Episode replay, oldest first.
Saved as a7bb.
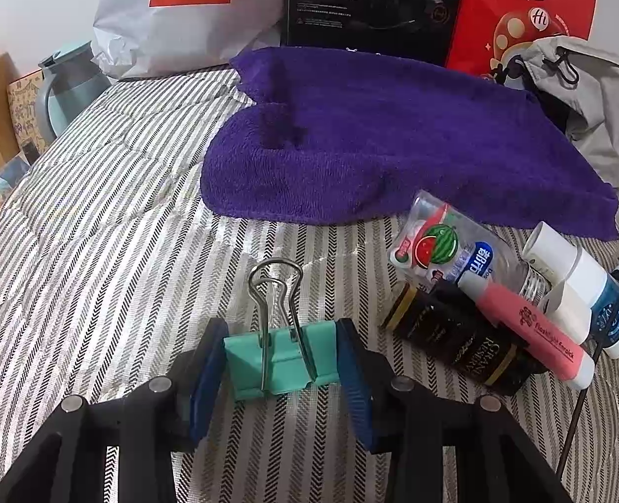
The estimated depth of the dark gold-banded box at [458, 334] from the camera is 0.113 metres.
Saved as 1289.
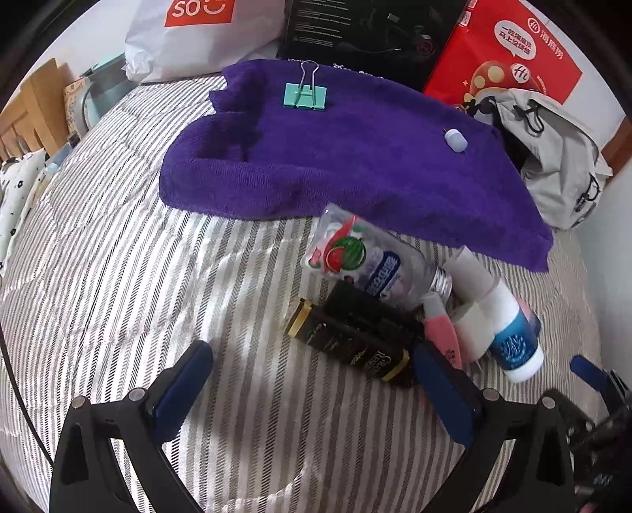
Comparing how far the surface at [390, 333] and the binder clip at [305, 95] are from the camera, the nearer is the surface at [390, 333].
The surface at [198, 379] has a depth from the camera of 0.089 metres.
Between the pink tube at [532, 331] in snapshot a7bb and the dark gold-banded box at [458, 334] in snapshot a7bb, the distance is 0.034 metres.
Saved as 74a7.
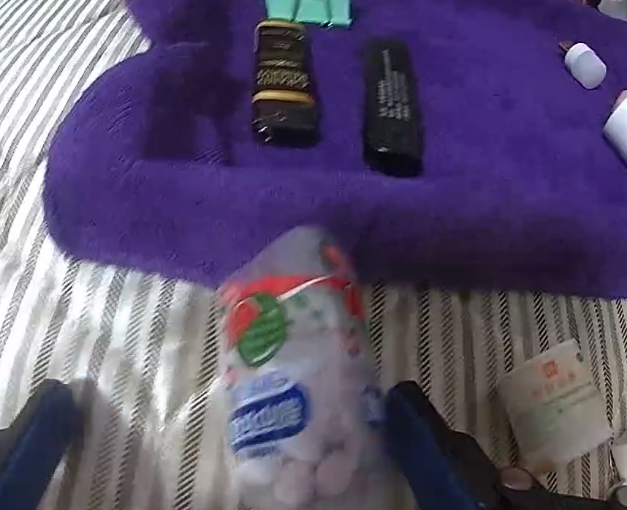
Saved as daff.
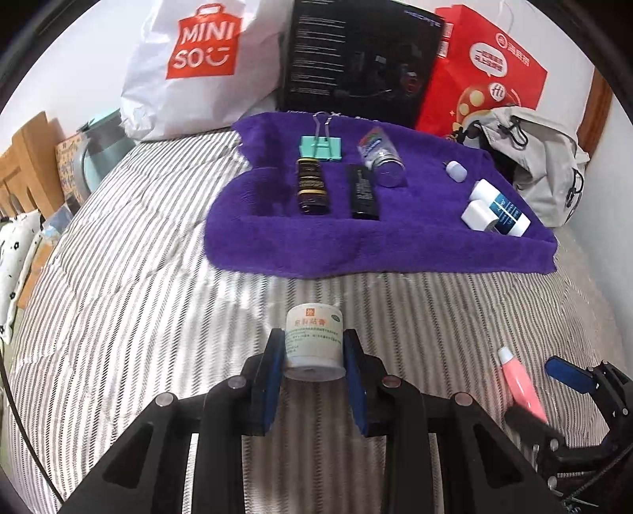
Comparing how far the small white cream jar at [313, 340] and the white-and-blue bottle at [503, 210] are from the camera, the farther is the white-and-blue bottle.
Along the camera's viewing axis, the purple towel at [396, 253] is 0.143 metres out.
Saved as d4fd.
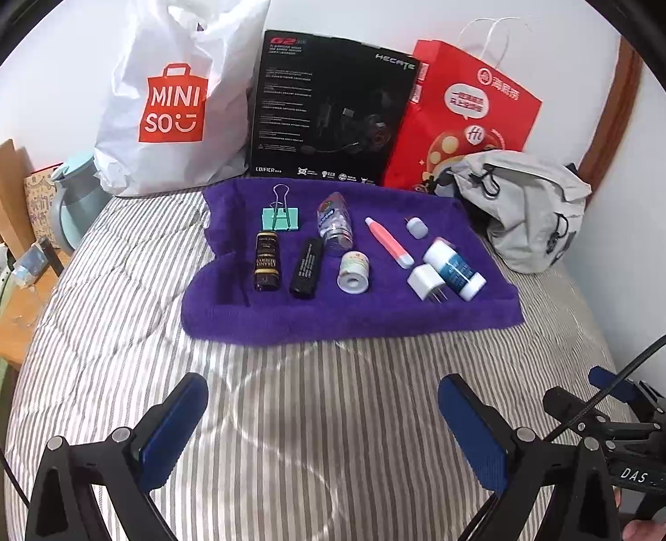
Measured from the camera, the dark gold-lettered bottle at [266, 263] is 0.265 metres away.
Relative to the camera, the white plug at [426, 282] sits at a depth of 0.274 metres.
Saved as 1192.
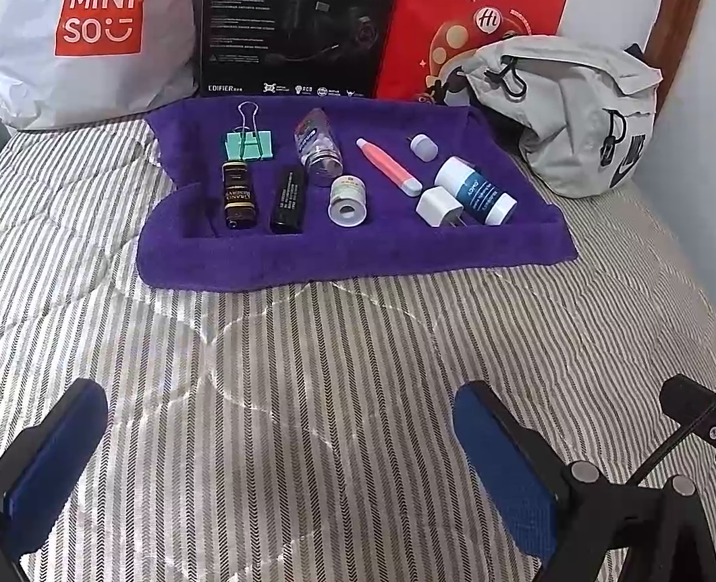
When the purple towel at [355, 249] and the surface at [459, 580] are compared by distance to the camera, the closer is the surface at [459, 580].
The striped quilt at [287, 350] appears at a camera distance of 0.252 metres.
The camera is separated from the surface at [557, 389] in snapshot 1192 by 0.280 metres.
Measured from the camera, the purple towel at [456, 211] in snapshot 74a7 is 0.115 metres away.
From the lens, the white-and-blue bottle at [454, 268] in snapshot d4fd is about 0.292 metres away.
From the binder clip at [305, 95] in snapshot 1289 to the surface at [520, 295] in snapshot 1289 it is 0.285 metres.
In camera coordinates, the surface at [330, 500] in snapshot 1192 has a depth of 0.200 metres.
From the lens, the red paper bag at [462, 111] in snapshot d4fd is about 0.319 metres away.
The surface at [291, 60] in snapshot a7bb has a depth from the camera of 0.258 metres.
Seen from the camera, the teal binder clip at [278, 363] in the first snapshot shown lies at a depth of 0.108 metres.
